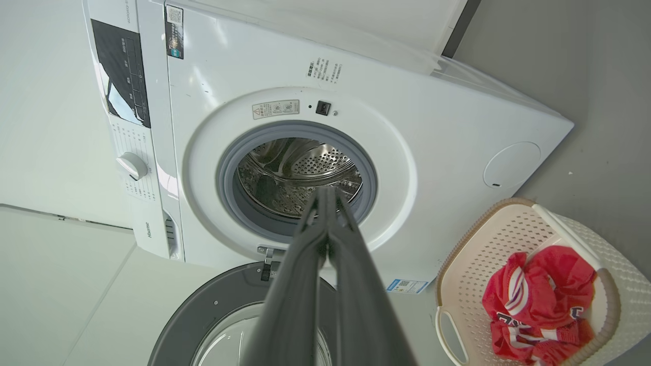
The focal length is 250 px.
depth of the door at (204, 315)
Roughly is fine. 0.55 metres
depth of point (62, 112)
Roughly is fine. 0.91 metres
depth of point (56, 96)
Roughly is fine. 0.87 metres
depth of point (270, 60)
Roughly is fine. 0.36 metres
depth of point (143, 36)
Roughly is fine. 0.36 metres
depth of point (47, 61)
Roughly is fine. 0.80 metres
